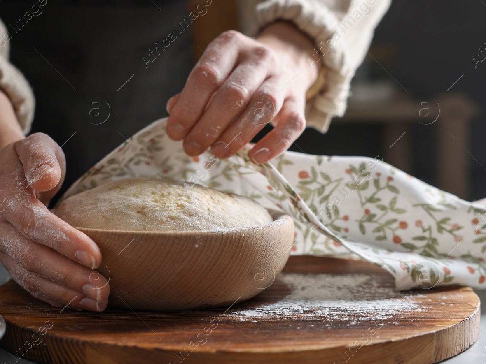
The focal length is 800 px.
For this image, determine the depth of the raw dough ball at (159, 207). I need it in cm. Answer in JSON.
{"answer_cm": 61.1}
What would a ruler say the raw dough ball at (159, 207) is, lengthwise? I need it in cm. Answer in JSON.
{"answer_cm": 16.5}
What's the range from the camera to the round wooden cutting board at (256, 332)? I need it in cm. Answer in JSON.
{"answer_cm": 54.2}
